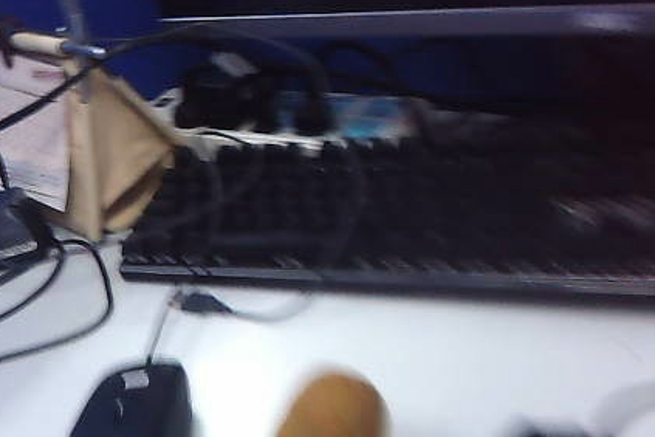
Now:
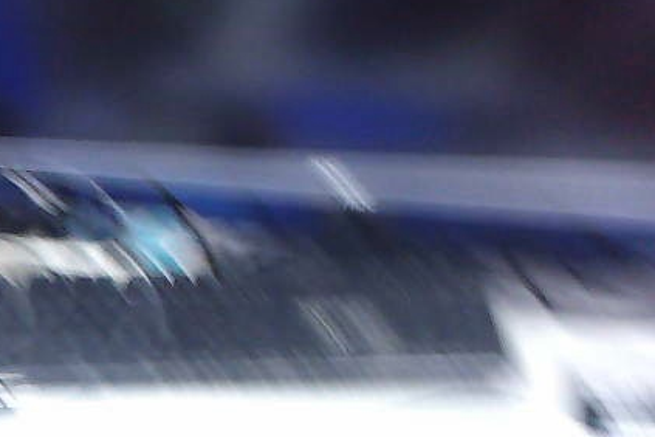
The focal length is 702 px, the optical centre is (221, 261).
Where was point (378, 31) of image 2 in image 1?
out of view
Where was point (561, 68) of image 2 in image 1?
out of view
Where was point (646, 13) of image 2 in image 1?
out of view
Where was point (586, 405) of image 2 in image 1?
out of view
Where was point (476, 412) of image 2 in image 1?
out of view
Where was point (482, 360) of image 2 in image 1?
out of view
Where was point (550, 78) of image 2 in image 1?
out of view
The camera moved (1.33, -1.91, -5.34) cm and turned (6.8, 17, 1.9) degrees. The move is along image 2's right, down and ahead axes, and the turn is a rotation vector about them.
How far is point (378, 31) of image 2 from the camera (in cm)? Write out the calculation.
Same point in image 1: out of view, so can't triangulate
Estimated depth ≈ 42.2 cm
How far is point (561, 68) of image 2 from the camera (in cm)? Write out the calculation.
Same point in image 1: out of view, so can't triangulate
Estimated depth ≈ 40.0 cm
